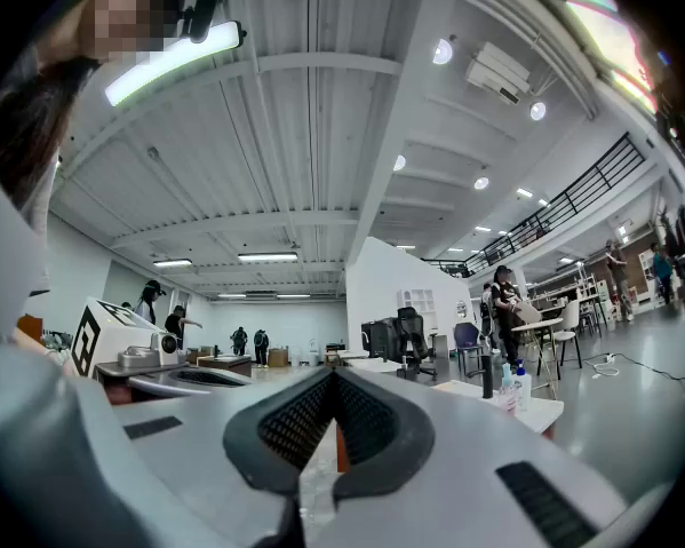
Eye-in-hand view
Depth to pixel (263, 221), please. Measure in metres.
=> 2.367
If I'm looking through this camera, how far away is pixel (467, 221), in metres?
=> 6.488
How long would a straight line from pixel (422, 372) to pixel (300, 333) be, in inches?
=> 166.8
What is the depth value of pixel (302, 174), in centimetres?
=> 191.7
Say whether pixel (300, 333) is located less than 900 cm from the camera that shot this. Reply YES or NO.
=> YES
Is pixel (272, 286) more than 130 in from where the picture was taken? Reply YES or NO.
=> YES
